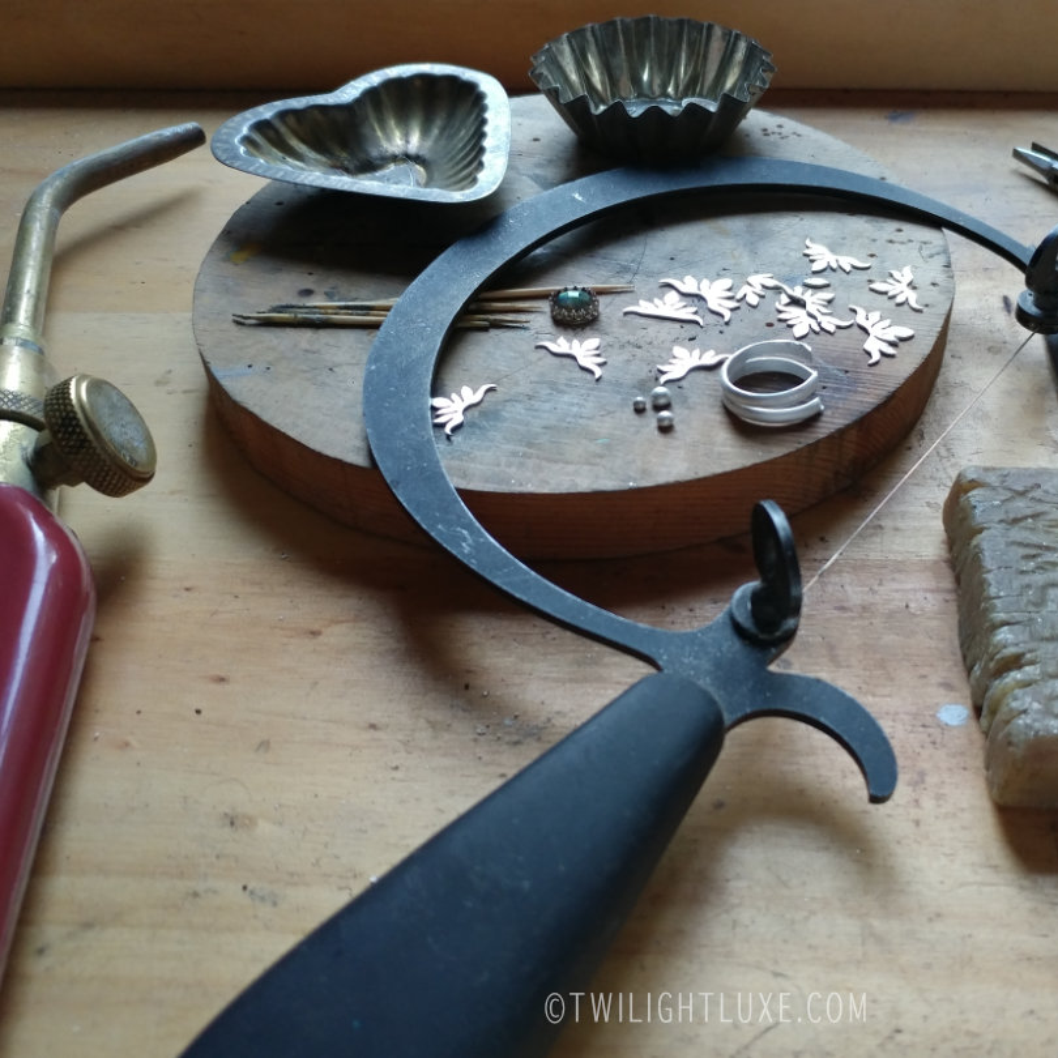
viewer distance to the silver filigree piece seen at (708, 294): 36 cm
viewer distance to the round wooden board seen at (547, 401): 33 cm
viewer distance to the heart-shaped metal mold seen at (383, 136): 41 cm
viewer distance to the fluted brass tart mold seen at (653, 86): 42 cm
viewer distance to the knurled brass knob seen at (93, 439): 30 cm
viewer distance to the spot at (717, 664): 28 cm
